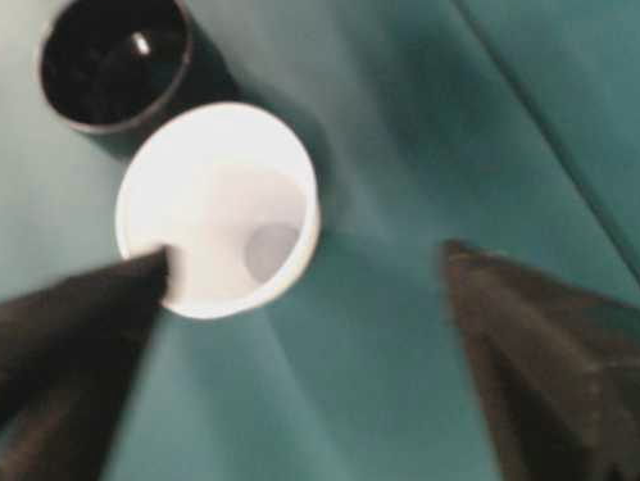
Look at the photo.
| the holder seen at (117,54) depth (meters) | 0.38 |
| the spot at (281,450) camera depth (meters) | 0.34 |
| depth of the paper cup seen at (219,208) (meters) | 0.34 |
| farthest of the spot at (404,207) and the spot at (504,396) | spot at (404,207) |
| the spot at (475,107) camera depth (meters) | 0.35 |
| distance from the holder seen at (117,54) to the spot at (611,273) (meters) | 0.24 |
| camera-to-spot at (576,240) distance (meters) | 0.33 |
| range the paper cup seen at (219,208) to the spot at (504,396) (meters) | 0.25 |
